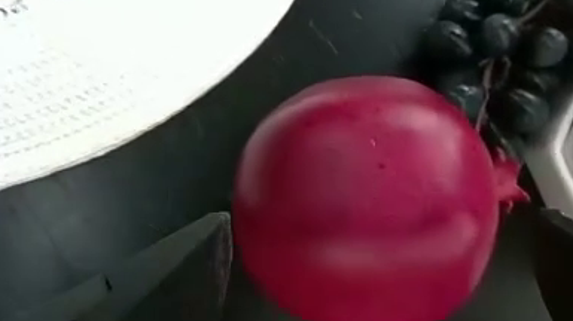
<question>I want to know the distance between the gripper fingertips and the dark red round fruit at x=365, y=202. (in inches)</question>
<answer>0.4</answer>
